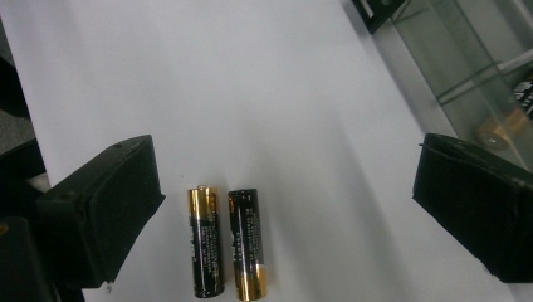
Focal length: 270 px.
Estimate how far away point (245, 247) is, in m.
0.123
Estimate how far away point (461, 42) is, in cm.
10.3
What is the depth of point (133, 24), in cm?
15.2
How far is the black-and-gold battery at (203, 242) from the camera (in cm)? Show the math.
True span: about 1.3 cm
Edge pixels: (191, 243), (219, 241)
Apparent span = sqrt((219 - 191)^2 + (243 - 241)^2) = 28 px
Distance = focal length * true span / apparent span = 270 * 1.3 / 28 = 12.5 cm
